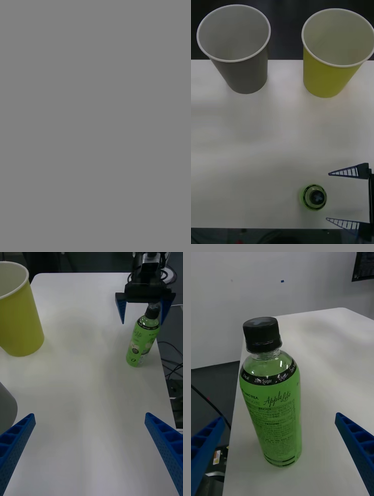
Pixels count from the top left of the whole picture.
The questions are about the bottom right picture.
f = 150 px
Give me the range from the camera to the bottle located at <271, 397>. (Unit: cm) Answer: 13.2 cm
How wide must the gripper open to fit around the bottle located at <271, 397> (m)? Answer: 0.058 m
